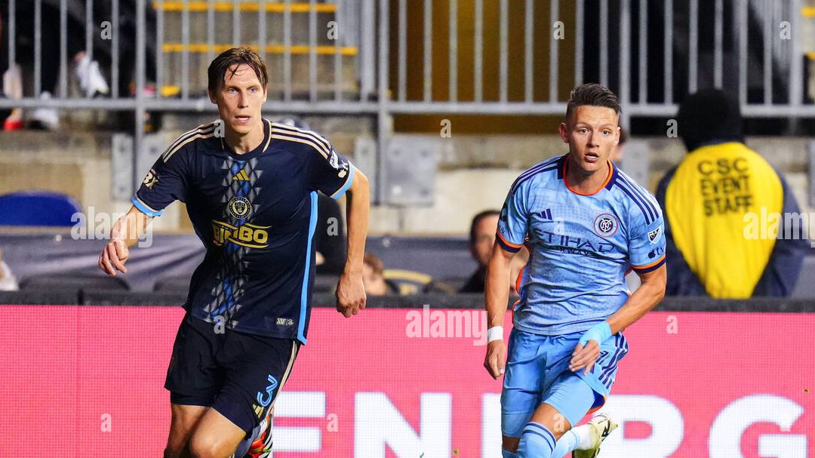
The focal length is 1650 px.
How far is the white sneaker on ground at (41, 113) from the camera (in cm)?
1339.8
